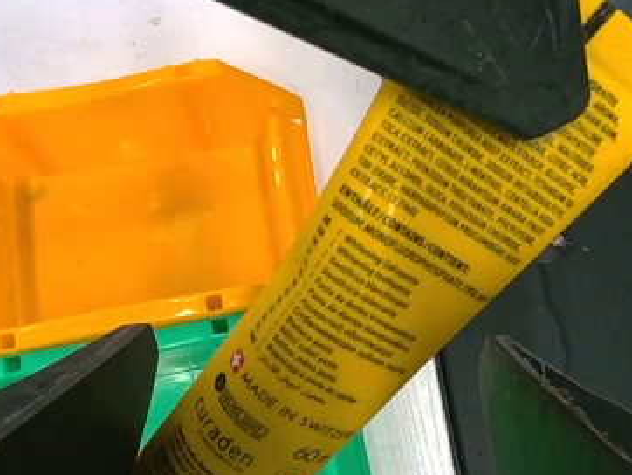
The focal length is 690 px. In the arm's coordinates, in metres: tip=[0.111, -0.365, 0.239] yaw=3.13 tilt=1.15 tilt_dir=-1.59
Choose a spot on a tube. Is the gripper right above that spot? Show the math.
Tube: at (437, 208)
Spot straight below the gripper: (315, 347)
Error right in the image ~ 0.019 m
Error up in the image ~ 0.014 m
Image right, in the arm's axes = (cos(yaw), sin(yaw)) = (cos(3.13), sin(3.13)) = (-1.000, 0.012)
Image up, in the arm's axes = (-sin(yaw), cos(yaw)) = (-0.012, -1.000)
Move = error right * image right + error up * image up = 0.019 * (-1.000, 0.012) + 0.014 * (-0.012, -1.000) = (-0.019, -0.014) m
Goal = tip + move = (0.111, -0.365) + (-0.019, -0.014) = (0.092, -0.379) m
Length of the move = sqrt((-0.019)**2 + (-0.014)**2) = 0.024 m
Lined up (within 0.02 m)? 0.024 >= 0.02, so no
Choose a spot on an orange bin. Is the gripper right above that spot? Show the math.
Orange bin: at (95, 208)
Spot straight below the gripper: (315, 347)
Error right in the image ~ -0.129 m
Error up in the image ~ 0.108 m
Image right, in the arm's axes = (cos(yaw), sin(yaw)) = (cos(3.13), sin(3.13)) = (-1.000, 0.012)
Image up, in the arm's axes = (-sin(yaw), cos(yaw)) = (-0.012, -1.000)
Move = error right * image right + error up * image up = -0.129 * (-1.000, 0.012) + 0.108 * (-0.012, -1.000) = (0.128, -0.110) m
Goal = tip + move = (0.111, -0.365) + (0.128, -0.110) = (0.239, -0.475) m
Length of the move = sqrt(0.128**2 + (-0.110)**2) = 0.169 m
Lined up (within 0.02 m)? 0.169 >= 0.02, so no
